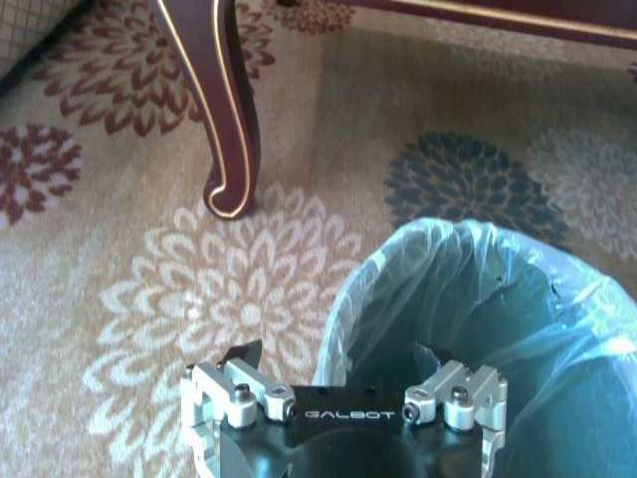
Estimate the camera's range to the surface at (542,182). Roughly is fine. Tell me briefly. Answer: The surface at (542,182) has a depth from the camera of 73 cm.
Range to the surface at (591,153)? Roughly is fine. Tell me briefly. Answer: Measured from the camera, the surface at (591,153) is 82 cm away.
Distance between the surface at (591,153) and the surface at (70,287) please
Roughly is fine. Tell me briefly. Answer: From the surface at (591,153) to the surface at (70,287) it is 116 cm.
